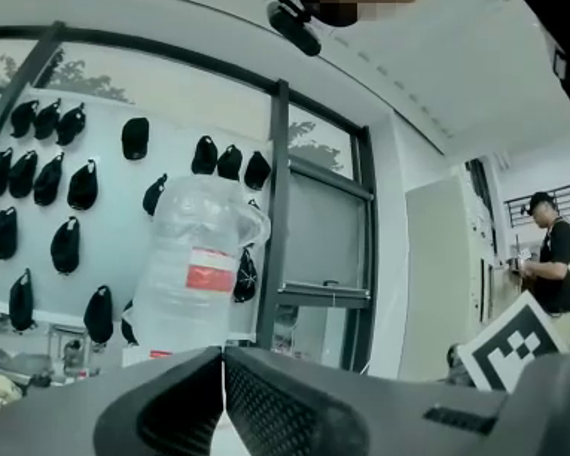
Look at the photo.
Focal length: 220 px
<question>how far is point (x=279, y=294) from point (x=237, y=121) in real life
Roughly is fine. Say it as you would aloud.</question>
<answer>One hundred eleven centimetres</answer>
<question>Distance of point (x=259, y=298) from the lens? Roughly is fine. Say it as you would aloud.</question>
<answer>One hundred twenty-one centimetres</answer>
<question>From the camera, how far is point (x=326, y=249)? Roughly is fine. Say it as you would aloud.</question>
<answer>One hundred fifty-four centimetres</answer>
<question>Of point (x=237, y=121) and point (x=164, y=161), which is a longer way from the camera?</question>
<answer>Point (x=237, y=121)</answer>
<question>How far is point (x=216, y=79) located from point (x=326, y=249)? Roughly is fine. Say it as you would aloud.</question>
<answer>One hundred thirty-nine centimetres</answer>
